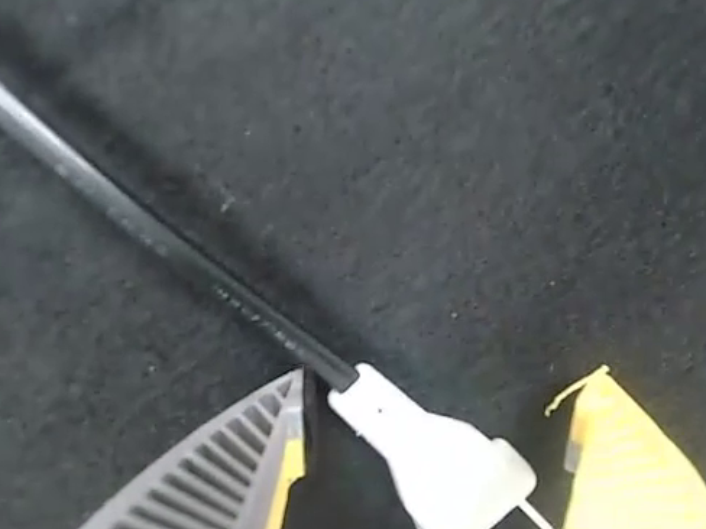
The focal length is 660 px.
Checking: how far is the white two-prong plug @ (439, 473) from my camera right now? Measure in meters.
0.117 m.

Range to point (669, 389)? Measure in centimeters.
13.4 cm.

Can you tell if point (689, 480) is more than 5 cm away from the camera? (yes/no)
Yes.

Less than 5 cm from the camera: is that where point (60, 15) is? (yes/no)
No.

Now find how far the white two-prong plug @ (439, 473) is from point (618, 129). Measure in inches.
2.7 in.

